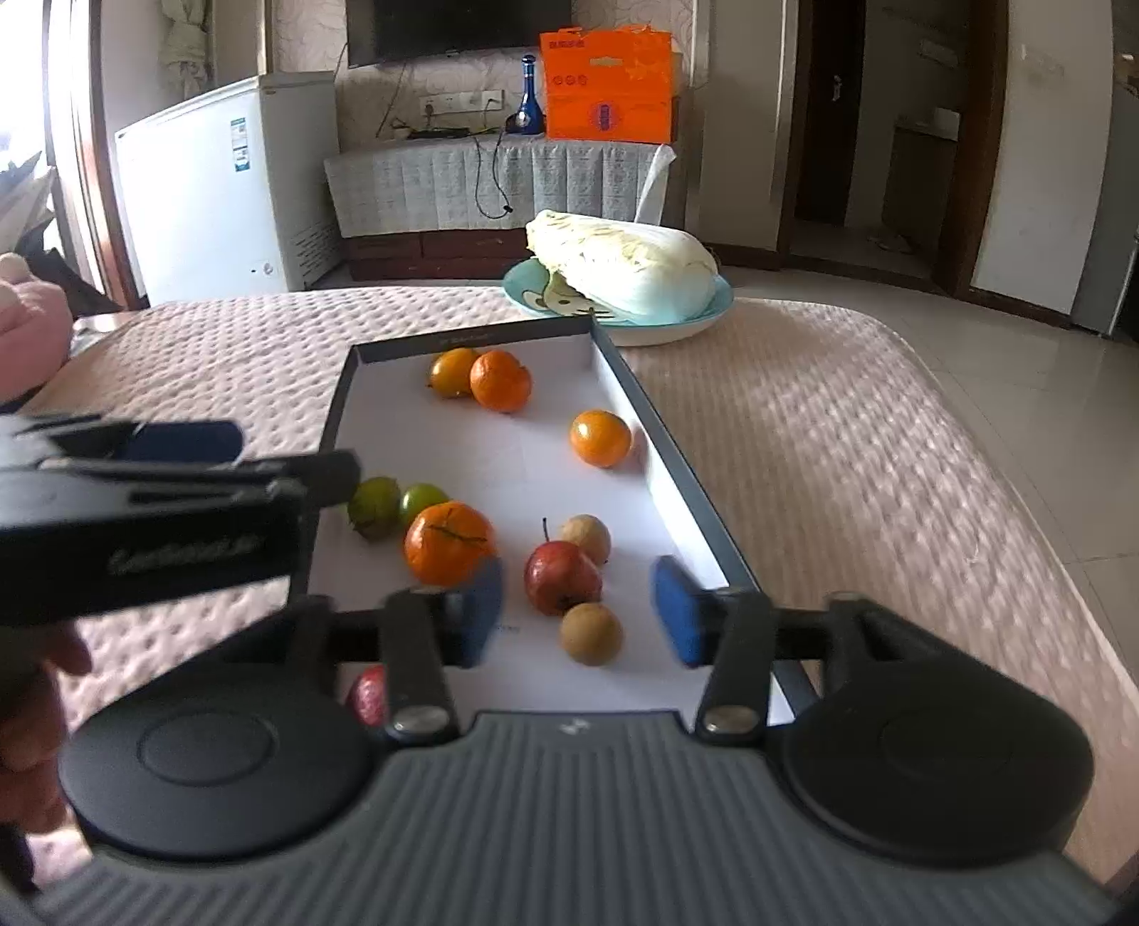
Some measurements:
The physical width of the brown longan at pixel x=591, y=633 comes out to 2.2 centimeters.
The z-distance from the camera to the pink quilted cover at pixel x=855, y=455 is 30.7 centimeters.
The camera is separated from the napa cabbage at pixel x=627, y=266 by 39.9 centimeters.
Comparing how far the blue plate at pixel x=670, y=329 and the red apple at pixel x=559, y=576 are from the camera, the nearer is the red apple.
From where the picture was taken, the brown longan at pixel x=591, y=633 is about 17.0 centimeters away.
